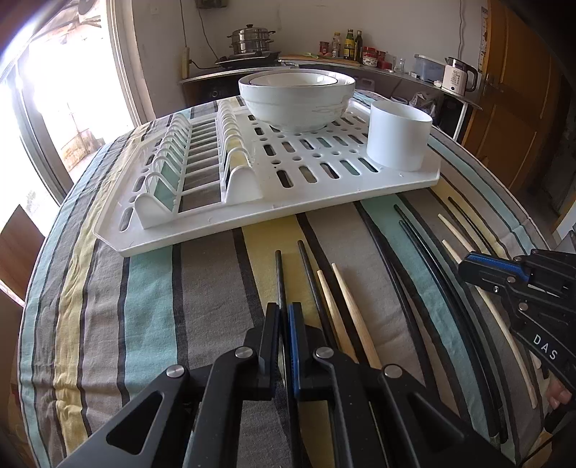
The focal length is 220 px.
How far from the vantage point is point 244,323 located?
0.13m

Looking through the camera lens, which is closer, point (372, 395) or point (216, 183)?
point (372, 395)

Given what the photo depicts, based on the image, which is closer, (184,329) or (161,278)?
(184,329)

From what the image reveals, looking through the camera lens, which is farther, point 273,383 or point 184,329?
point 184,329

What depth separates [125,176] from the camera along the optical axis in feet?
0.72

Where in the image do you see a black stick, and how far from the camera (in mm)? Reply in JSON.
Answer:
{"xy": [279, 277], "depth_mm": 142}

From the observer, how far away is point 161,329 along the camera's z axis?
4.82 inches

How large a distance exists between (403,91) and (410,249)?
1647mm

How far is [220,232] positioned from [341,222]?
0.312 feet

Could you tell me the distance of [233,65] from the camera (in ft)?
2.99

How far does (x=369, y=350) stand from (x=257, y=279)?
8.3 cm

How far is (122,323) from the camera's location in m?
0.12

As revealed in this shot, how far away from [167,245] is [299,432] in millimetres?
153

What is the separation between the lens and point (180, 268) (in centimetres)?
15.0

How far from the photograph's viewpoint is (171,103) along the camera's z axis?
3.285ft

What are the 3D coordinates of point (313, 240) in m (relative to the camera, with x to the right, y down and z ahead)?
(0.020, -0.008, 0.162)

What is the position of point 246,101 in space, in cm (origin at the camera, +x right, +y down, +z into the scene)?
(-4.9, -18.8, 22.7)

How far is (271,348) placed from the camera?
0.270ft
